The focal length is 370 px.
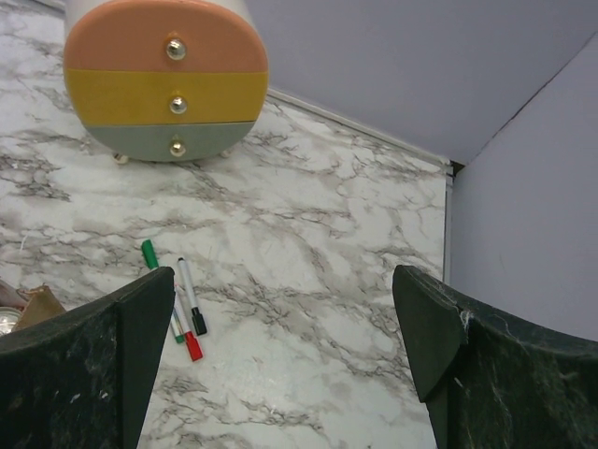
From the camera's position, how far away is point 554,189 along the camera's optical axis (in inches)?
19.18

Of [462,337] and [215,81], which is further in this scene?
[215,81]

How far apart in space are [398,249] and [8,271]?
529 millimetres

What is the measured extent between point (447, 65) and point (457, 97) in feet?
0.216

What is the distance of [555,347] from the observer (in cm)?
6.4

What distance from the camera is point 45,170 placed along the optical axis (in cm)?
50.0

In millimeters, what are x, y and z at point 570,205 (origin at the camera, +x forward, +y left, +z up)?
(451, -335, 26)

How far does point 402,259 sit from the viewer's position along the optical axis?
0.587 metres

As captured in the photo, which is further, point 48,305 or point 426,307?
point 48,305

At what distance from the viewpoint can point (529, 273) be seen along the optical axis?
47.7cm

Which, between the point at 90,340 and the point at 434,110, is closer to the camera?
the point at 90,340

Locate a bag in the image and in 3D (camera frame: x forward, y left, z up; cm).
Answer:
(39, 309), at (29.8, 21.4, -6.8)

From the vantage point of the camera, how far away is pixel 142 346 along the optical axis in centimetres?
11.5

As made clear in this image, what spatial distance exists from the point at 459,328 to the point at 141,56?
16.31 inches

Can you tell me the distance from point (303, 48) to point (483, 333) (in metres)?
0.647

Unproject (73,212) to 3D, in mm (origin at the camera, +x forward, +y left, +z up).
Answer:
(482, 301, 18)

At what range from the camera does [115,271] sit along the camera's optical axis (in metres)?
0.460

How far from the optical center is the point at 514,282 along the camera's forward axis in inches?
19.58
